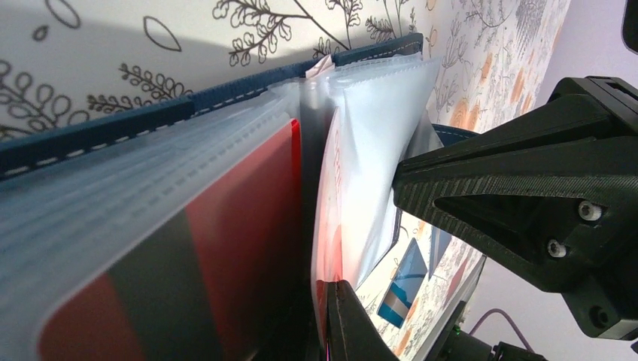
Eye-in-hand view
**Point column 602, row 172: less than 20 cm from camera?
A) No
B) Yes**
B

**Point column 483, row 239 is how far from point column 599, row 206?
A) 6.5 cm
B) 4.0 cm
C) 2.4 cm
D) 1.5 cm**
B

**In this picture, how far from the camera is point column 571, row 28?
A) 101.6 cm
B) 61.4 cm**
B

